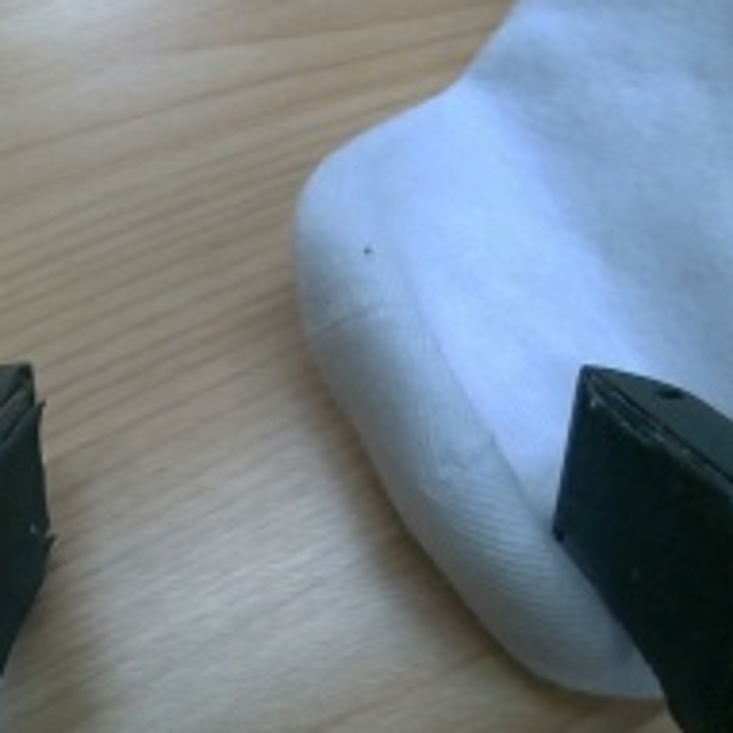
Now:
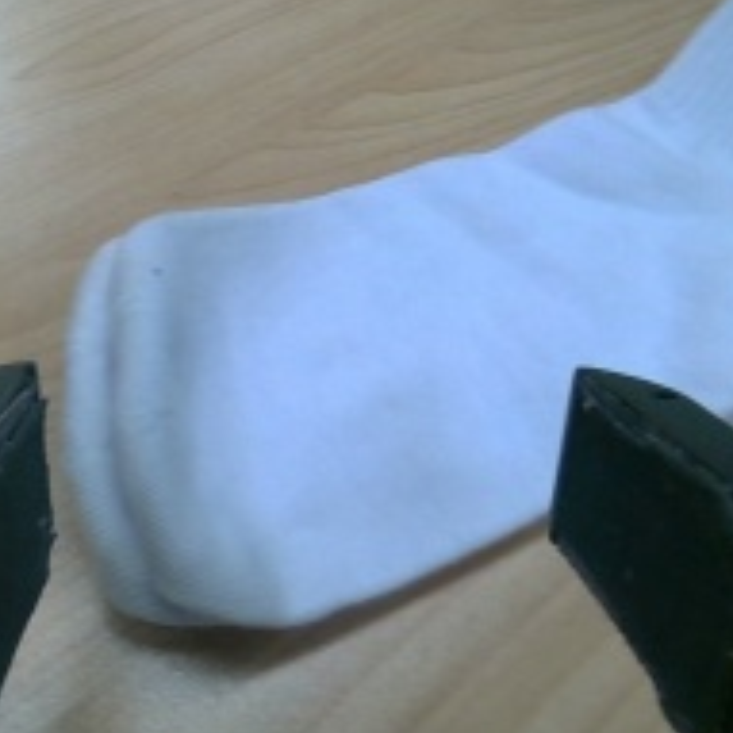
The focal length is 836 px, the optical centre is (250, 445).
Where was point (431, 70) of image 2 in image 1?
out of view
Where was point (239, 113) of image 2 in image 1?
out of view
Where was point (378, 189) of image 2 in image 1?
out of view
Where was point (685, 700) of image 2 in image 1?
on the gripper
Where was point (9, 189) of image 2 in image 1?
out of view
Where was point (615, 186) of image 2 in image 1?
out of view
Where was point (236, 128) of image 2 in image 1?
out of view
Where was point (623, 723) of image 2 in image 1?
out of view
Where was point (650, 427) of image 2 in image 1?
on the gripper
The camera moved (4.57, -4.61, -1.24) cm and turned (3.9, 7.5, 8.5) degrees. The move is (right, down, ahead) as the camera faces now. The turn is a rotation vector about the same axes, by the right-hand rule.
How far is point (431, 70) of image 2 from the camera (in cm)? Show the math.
Same point in image 1: out of view, so can't triangulate
Depth by eye ≈ 21.3 cm
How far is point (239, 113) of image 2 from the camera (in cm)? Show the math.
Same point in image 1: out of view, so can't triangulate
Depth by eye ≈ 20.2 cm
